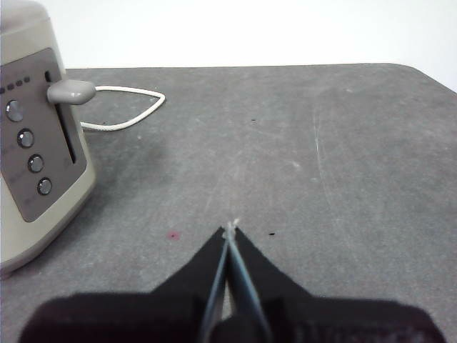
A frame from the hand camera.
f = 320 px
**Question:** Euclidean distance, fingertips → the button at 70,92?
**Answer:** around 186 mm

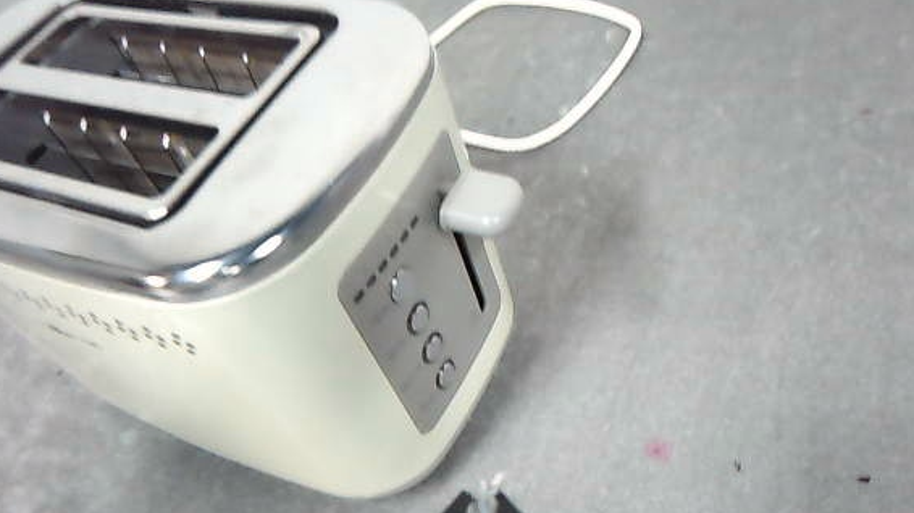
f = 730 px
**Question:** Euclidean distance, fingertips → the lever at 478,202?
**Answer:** around 171 mm

